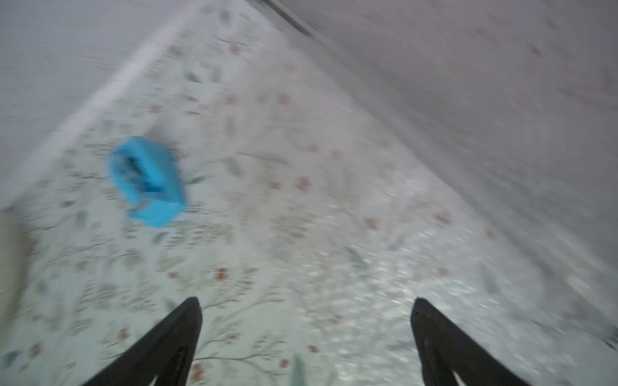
Robot, how far forward along the gripper's pointing direction is the flat bubble wrap sheet at (401, 267) from your fingertips? (in cm) Answer in JSON.
Answer:
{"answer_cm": 8}
Looking down from my wrist, is the flat bubble wrap sheet at (401, 267) off to my left? Answer in JSON.
Answer:
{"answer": false}
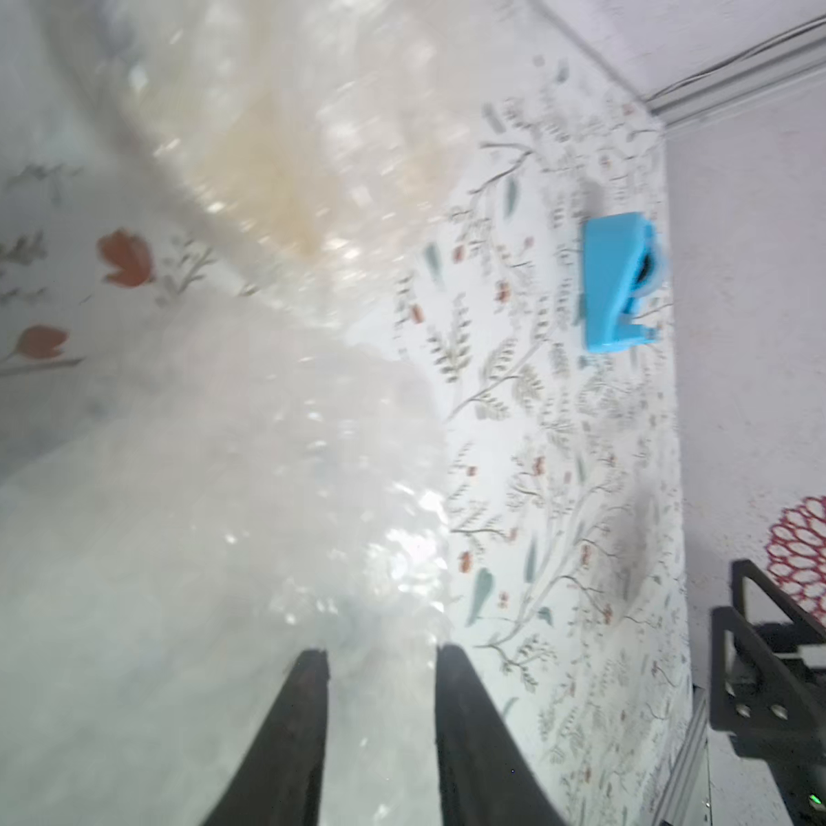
Robot, how far forward along the gripper's pointing direction is the blue tape dispenser at (618, 283) from your fingertips? (in cm) Answer in JSON.
Answer:
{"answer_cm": 28}
Looking down from my wrist, is the blue tape dispenser at (618, 283) off to my left? Answer in JSON.
Answer:
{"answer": false}
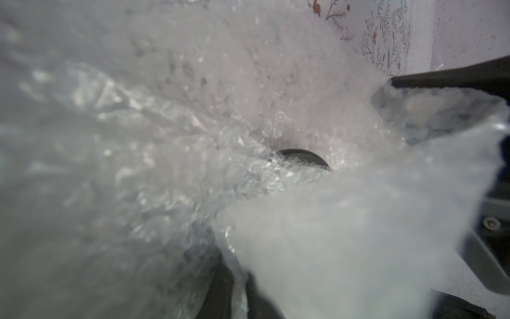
Looking down from my wrist, is the bubble wrap at (166, 132) off to my left? Answer in JSON.
Answer:
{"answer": true}
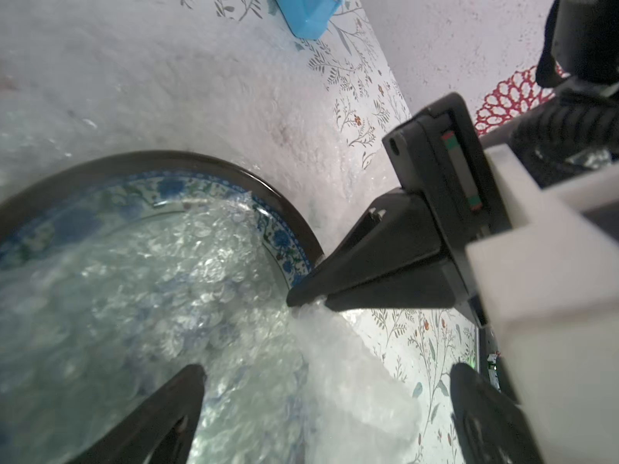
Looking down from my wrist, is the dispenser at (306, 16) off to my left? Answer in JSON.
Answer:
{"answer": true}
